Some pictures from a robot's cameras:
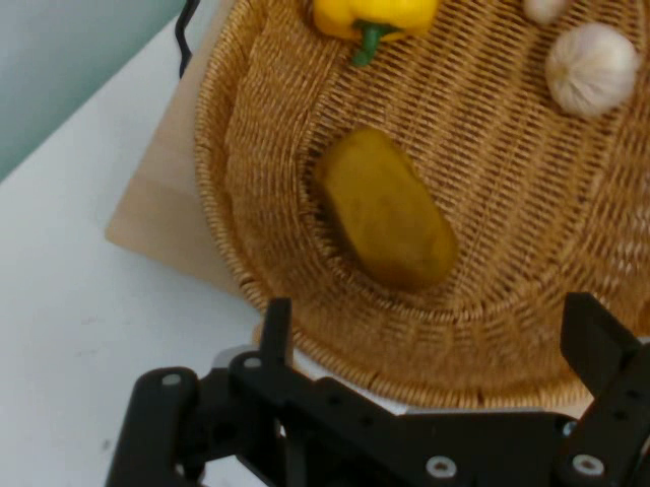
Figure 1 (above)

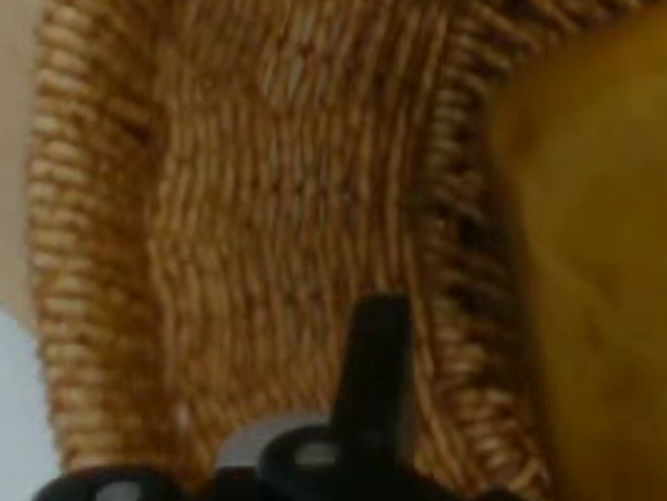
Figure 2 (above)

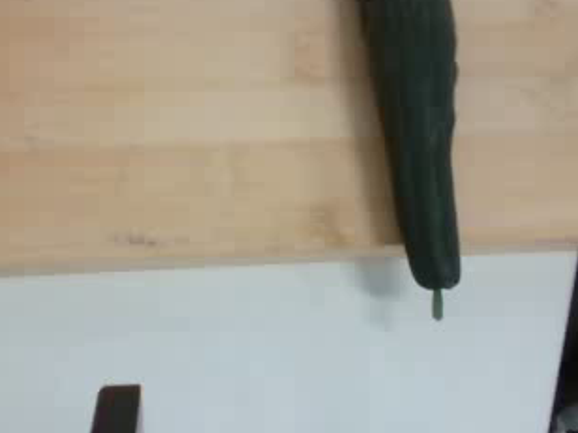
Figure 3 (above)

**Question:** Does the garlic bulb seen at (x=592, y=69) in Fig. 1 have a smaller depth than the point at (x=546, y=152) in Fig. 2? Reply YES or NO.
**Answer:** NO

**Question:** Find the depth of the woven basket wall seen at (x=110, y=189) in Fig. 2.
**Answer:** 7.8 inches

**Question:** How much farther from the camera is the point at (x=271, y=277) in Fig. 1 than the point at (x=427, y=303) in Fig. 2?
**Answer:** 2.8 inches

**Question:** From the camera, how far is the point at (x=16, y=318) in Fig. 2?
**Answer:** 10.7 inches

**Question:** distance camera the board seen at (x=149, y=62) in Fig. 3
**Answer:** 17.8 inches

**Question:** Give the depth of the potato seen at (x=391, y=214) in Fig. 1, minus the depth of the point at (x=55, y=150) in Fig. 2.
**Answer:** 4.9 inches

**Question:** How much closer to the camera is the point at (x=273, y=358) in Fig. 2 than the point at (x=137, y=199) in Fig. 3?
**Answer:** 7.6 inches

